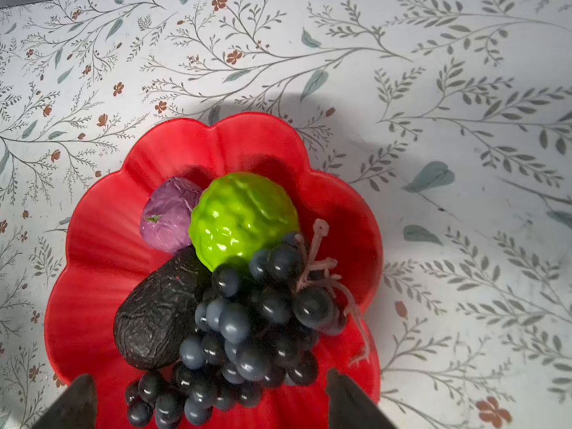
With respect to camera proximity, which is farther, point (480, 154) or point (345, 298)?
point (480, 154)

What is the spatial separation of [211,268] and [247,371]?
0.069 m

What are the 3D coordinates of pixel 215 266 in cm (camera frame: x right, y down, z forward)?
(-4.6, 3.1, 21.0)

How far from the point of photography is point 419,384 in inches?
8.99

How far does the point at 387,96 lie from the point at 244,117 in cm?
11.5

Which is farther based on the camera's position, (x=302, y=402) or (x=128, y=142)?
(x=128, y=142)

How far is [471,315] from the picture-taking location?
23.3 centimetres

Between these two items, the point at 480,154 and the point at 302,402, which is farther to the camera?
the point at 480,154

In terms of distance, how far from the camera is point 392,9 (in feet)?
0.991

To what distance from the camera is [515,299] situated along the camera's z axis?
0.231 m

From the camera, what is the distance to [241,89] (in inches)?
12.49

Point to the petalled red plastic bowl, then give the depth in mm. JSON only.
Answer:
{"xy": [104, 273], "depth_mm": 268}

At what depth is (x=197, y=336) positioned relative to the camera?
0.208 meters

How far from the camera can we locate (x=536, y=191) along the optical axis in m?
0.244

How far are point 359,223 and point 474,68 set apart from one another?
0.494ft

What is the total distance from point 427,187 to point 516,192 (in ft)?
0.157

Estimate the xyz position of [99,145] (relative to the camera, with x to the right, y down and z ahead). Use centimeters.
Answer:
(-21.1, -7.3, 34.3)

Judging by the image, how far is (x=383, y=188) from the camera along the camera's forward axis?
0.867 ft
